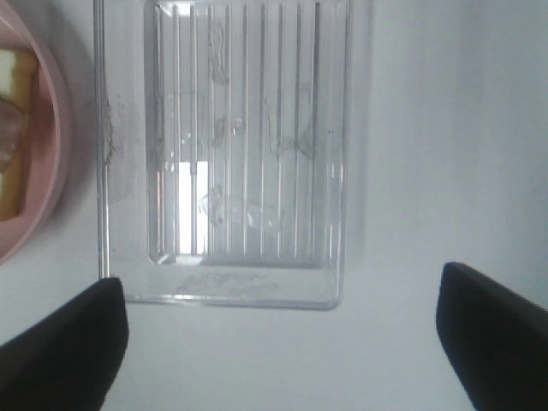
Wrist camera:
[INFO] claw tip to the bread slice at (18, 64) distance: 22.3 cm
